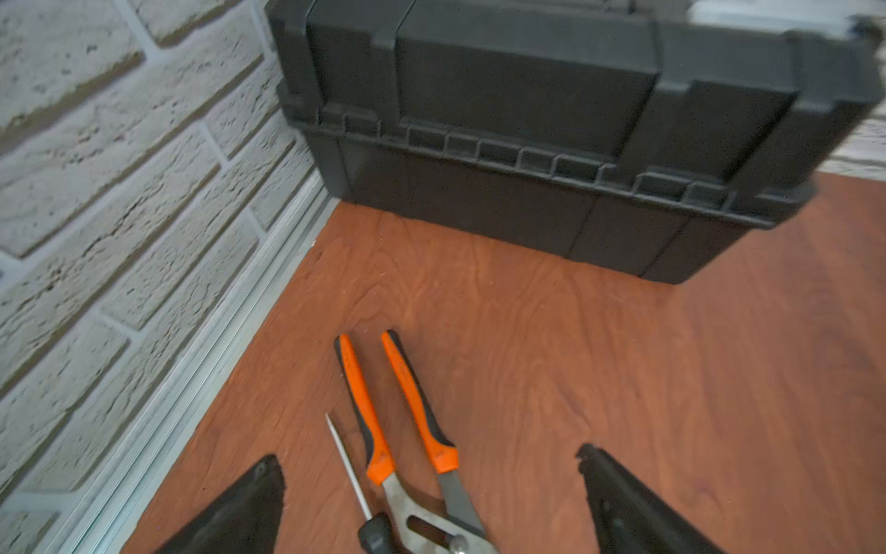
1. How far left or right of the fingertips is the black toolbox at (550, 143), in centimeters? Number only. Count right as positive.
+9
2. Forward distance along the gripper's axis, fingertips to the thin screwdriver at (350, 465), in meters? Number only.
0.09
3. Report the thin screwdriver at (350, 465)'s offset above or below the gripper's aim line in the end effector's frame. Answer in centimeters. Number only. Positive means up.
-13
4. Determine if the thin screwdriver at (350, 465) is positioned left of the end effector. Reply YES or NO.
YES.
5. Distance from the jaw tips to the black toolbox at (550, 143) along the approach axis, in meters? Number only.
0.19
